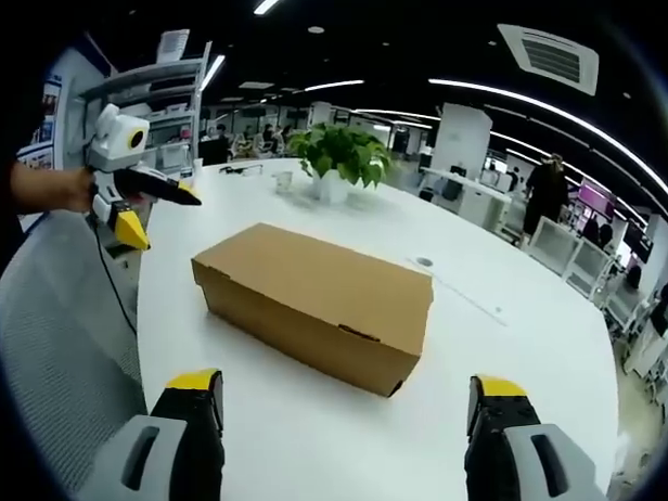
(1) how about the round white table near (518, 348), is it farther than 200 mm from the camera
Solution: Yep.
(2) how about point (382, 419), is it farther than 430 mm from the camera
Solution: Nope.
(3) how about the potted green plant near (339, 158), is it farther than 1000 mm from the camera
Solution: Nope.
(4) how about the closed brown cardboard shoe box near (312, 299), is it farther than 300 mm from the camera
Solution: Nope.
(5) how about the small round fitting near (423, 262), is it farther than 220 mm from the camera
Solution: Yep.
